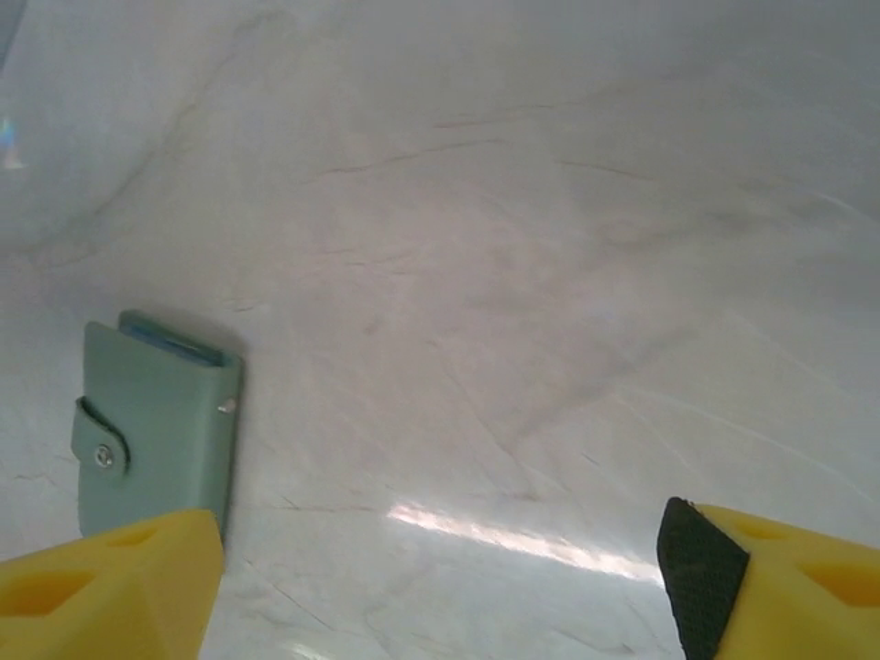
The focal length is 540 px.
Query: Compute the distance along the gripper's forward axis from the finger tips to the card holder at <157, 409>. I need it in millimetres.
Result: I'd say 112 millimetres.
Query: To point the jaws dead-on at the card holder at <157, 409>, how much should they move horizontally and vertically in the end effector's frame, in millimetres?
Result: Shift 113 millimetres to the left and 51 millimetres down.
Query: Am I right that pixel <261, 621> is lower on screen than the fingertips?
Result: Yes.
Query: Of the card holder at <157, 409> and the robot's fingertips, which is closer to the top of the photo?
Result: The card holder at <157, 409> is nearer the top of the photo than the robot's fingertips.
